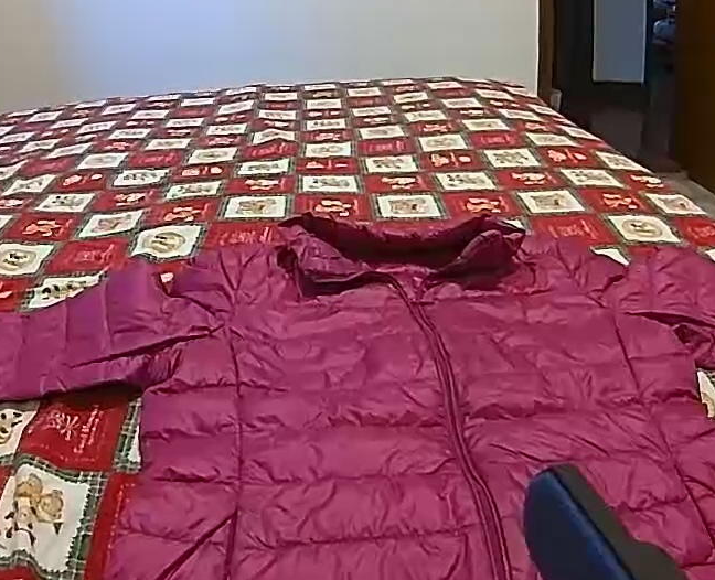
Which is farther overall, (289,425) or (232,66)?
(232,66)

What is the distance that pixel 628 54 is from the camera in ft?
13.625

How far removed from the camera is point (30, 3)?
6.948 ft

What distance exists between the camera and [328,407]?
0.467 metres

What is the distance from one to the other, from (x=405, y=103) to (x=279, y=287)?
883 millimetres

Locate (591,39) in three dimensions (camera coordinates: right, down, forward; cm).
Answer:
(156.2, -158.0, 401.9)

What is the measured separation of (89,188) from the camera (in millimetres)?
965

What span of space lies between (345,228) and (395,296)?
0.101 m

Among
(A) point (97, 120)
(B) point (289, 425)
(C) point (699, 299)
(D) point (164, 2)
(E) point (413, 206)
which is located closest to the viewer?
(B) point (289, 425)

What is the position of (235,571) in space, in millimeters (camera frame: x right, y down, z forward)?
(-62, 154, 346)

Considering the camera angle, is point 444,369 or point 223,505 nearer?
point 223,505

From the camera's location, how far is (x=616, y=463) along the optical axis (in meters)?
0.415

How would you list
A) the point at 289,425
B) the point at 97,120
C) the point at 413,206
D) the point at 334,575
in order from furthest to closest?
the point at 97,120, the point at 413,206, the point at 289,425, the point at 334,575

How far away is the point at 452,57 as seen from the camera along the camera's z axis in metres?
2.490

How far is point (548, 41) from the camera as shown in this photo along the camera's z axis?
252.3cm

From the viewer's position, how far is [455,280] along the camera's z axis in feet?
2.092

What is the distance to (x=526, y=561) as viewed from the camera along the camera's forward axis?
0.347 metres

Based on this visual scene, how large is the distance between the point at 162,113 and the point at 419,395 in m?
1.131

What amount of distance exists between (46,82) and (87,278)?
6.343 ft

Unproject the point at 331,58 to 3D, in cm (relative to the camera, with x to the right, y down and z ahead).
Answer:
(-7.9, -85.0, 242.0)

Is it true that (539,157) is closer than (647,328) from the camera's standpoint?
No

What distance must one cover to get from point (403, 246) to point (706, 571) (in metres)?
0.429

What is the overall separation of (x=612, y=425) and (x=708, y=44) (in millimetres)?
2721
